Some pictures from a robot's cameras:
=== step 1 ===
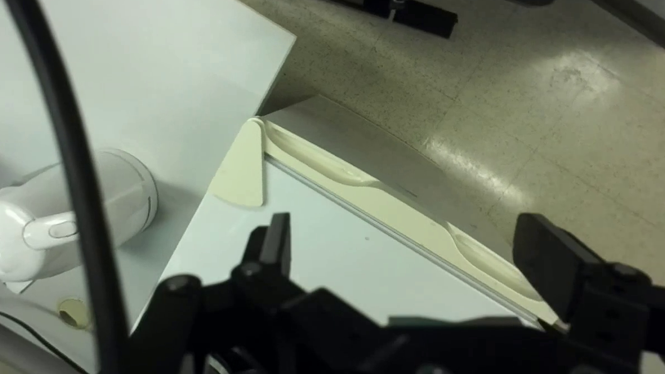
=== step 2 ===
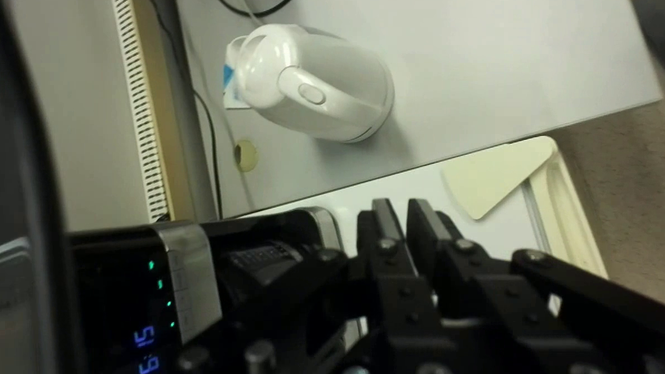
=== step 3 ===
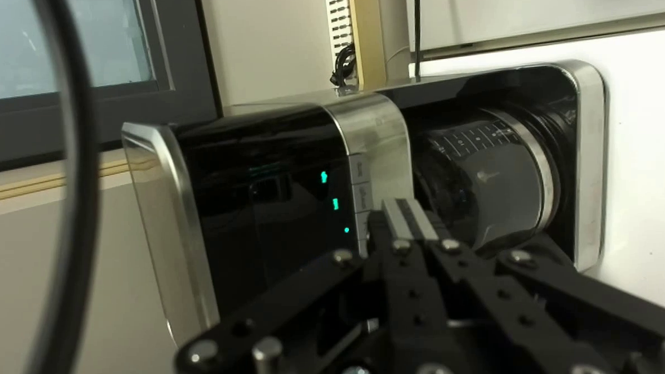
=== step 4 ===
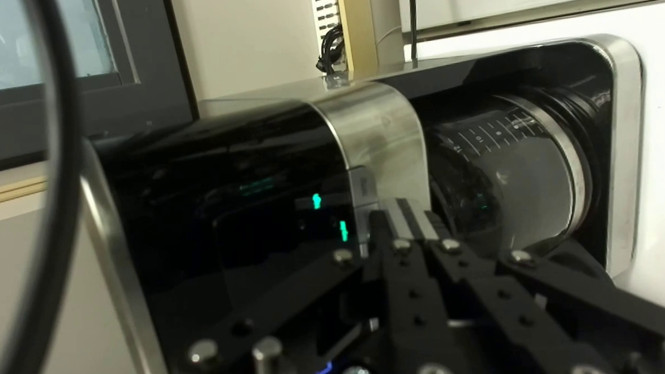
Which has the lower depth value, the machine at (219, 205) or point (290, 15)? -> The machine at (219, 205).
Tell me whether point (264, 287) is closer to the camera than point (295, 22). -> Yes.
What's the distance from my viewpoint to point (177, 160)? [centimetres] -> Approximately 13.5 centimetres.
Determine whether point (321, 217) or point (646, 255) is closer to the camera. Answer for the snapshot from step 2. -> Point (321, 217).
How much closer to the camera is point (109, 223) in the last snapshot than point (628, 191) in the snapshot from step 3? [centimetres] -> 21.4 centimetres.
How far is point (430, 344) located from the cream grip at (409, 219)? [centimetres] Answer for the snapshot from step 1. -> Approximately 48.4 centimetres.
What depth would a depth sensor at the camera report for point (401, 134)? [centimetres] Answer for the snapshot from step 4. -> Approximately 17.3 centimetres.
